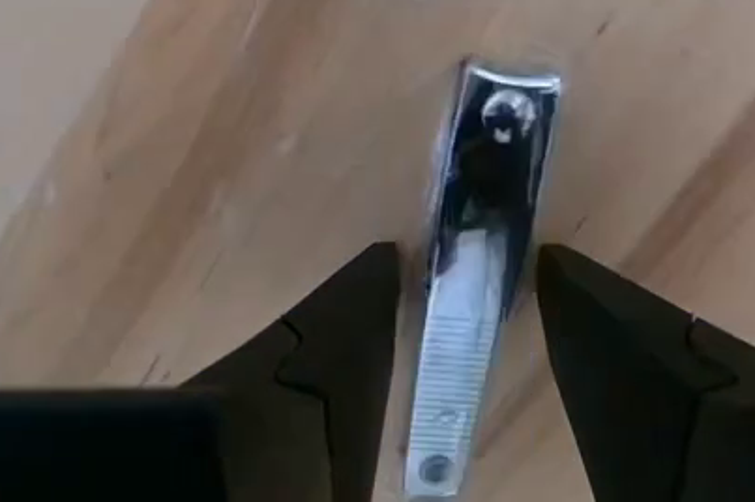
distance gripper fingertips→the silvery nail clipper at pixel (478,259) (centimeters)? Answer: approx 1.0 cm
